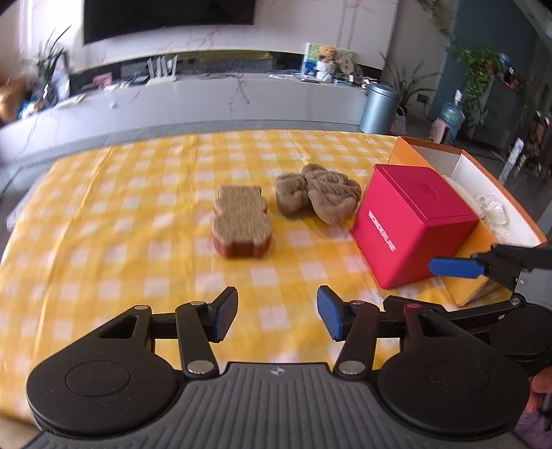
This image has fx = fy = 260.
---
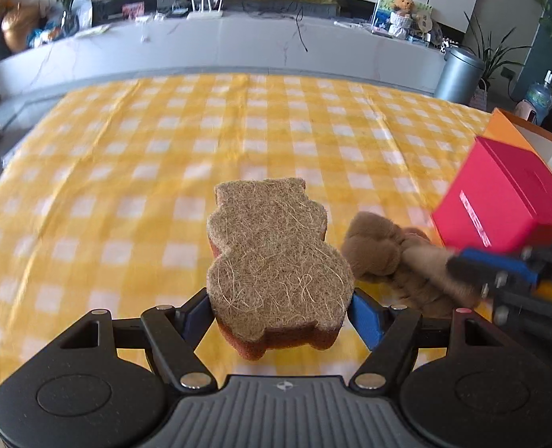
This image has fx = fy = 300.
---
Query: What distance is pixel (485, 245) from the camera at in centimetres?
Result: Roughly 22.4 cm.
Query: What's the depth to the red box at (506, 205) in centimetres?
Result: Roughly 19.7 cm.
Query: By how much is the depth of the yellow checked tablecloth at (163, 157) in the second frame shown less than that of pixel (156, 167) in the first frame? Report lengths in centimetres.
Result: 10.6 cm.
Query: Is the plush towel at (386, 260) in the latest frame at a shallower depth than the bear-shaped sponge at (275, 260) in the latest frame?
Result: Nope.
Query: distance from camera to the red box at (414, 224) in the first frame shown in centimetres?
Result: Roughly 24.2 cm.
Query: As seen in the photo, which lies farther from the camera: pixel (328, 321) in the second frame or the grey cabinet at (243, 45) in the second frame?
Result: The grey cabinet at (243, 45) in the second frame.
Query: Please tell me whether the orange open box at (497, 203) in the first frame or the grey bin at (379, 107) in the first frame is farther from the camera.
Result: The grey bin.
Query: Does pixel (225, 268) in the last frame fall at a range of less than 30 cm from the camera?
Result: Yep.
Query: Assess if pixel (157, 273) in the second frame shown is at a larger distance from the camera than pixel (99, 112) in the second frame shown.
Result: Nope.
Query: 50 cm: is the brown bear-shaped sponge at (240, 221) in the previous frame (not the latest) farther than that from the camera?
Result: Nope.
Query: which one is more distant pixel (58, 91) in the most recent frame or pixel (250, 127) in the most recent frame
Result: Pixel (58, 91) in the most recent frame.
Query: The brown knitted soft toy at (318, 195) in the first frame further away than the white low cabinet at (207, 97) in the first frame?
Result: Nope.
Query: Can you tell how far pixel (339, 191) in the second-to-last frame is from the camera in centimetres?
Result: Roughly 35.9 cm.
